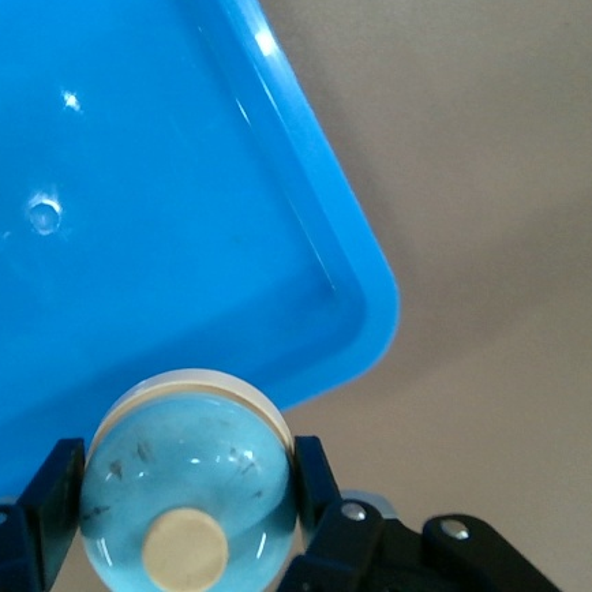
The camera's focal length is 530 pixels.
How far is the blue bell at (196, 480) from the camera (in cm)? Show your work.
Physical span ~ 5.3 cm
Endpoints: (83, 480), (293, 480)
Apparent span = 293 - 83 = 210 px
Depth = focal length * physical span / apparent span = 530 * 5.3 / 210 = 13.4 cm
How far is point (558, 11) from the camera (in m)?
0.238
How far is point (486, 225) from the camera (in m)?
0.256
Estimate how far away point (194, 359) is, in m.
0.274
